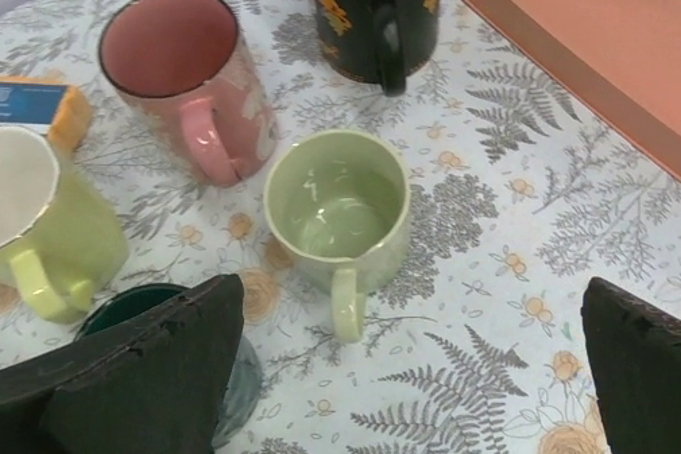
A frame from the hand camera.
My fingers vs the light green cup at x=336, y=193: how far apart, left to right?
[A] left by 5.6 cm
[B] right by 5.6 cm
[A]
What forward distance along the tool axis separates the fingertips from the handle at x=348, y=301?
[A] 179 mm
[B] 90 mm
[B]
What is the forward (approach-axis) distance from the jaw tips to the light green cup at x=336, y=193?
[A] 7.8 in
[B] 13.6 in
[A]
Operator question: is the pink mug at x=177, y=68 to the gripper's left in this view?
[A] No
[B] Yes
[B]
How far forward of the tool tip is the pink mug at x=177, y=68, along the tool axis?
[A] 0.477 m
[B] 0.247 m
[B]
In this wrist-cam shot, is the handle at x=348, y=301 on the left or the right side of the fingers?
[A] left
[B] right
[A]
